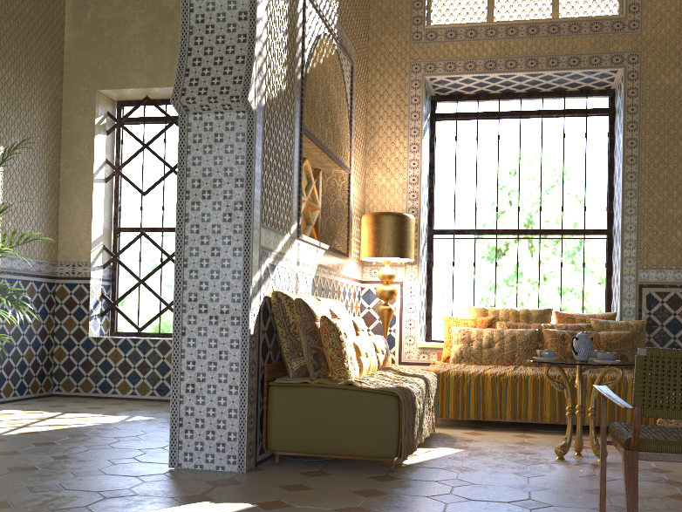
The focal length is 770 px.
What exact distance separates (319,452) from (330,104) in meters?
4.51

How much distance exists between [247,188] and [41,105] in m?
7.09

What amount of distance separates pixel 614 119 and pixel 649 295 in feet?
9.48

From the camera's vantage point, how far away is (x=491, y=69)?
1136 centimetres

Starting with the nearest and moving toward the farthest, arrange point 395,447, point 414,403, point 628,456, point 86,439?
point 628,456
point 395,447
point 414,403
point 86,439

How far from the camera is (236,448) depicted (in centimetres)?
652

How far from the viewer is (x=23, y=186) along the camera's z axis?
1187cm

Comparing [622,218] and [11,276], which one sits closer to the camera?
[622,218]

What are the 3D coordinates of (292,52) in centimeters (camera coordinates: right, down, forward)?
(-49, -204, 796)

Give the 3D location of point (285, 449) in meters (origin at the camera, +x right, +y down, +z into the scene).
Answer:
(-0.50, 1.73, 6.82)

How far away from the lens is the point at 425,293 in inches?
473

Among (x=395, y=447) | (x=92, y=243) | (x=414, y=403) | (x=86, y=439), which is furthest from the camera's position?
(x=92, y=243)

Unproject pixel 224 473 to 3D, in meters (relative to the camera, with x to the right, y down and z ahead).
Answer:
(-0.99, 1.85, 6.50)

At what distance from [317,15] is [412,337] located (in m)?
4.73

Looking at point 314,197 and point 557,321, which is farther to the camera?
point 557,321

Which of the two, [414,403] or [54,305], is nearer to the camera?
[414,403]

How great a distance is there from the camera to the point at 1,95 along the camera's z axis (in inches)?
450

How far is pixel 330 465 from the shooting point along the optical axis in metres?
6.96

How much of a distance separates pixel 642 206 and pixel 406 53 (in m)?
4.06

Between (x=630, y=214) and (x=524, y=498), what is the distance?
6.15 metres

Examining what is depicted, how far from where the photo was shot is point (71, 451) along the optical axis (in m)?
7.40

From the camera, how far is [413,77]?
11.6 metres

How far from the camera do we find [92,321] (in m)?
12.6
